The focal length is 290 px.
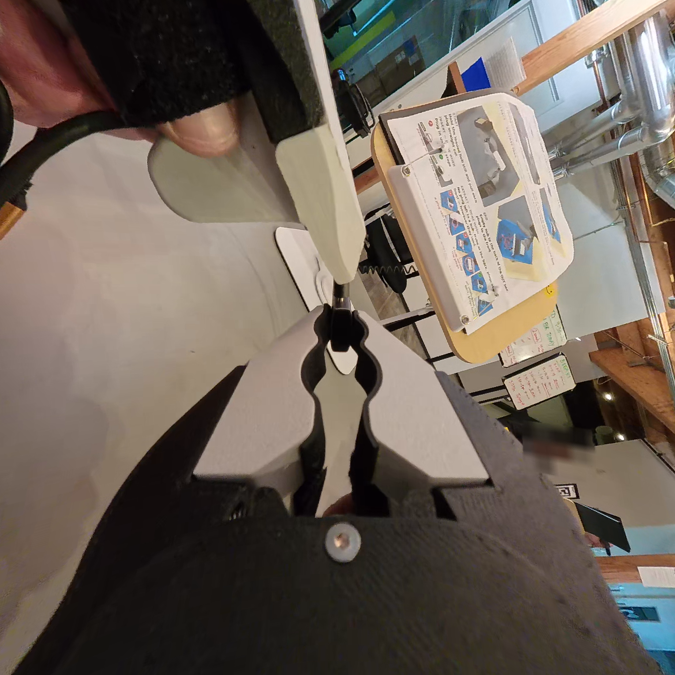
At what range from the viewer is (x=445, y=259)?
35.9 centimetres

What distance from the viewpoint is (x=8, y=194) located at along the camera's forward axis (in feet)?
0.265

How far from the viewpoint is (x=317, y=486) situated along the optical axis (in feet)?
0.917

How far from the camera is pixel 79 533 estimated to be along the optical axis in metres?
0.134

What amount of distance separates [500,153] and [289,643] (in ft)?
1.762

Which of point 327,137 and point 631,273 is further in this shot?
point 631,273

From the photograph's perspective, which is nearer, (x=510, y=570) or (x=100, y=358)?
(x=510, y=570)

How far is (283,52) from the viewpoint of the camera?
0.060 m

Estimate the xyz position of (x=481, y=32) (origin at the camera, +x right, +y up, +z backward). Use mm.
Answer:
(1457, 3074, -2999)

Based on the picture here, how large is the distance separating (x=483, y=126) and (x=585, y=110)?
4424mm

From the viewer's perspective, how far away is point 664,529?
4705 millimetres

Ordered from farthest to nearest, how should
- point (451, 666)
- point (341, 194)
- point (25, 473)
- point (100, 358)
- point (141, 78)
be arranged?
point (100, 358), point (25, 473), point (341, 194), point (141, 78), point (451, 666)

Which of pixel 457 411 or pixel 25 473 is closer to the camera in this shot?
pixel 457 411

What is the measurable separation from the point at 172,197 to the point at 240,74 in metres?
0.042

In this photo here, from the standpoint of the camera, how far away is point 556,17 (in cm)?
280.8

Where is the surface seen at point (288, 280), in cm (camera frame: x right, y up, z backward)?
(-6.3, 7.3, -38.5)

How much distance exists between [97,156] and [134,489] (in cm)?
25.2

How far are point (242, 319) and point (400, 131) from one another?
0.294m

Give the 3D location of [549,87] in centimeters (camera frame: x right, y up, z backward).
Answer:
(216.0, 252.8, -299.9)

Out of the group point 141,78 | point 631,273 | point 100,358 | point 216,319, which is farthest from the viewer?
point 631,273

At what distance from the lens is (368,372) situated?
3.98 inches

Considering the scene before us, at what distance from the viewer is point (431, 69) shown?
324.4 cm

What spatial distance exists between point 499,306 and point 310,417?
1.369 feet
